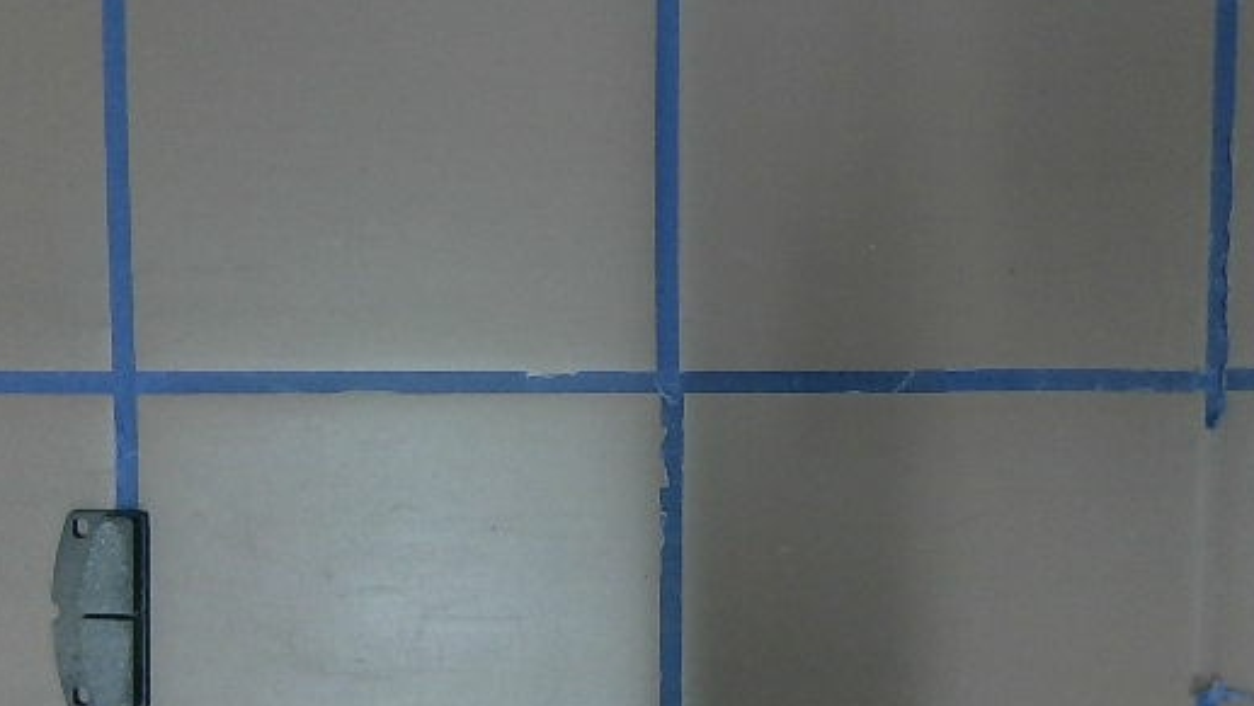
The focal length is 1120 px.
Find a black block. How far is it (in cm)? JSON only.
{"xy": [100, 610], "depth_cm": 48.9}
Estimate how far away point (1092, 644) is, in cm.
50.5
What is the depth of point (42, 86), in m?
0.49
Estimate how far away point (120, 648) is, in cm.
49.1
